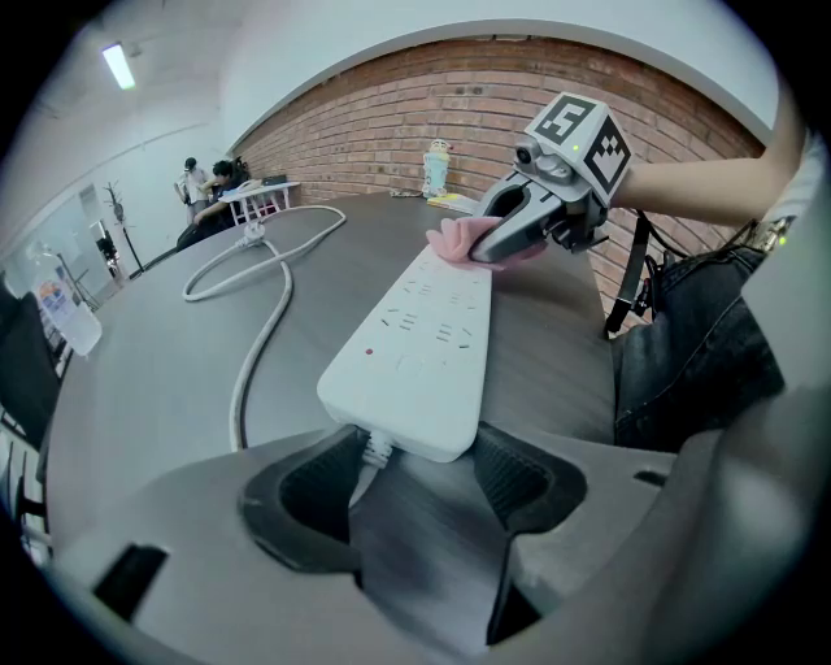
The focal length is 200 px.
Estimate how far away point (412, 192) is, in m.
0.701
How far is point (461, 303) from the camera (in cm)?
13.1
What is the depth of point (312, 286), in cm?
20.5
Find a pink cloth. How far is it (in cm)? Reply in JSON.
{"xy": [457, 237], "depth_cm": 18.1}
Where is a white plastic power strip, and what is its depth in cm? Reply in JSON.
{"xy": [405, 379], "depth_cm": 9.7}
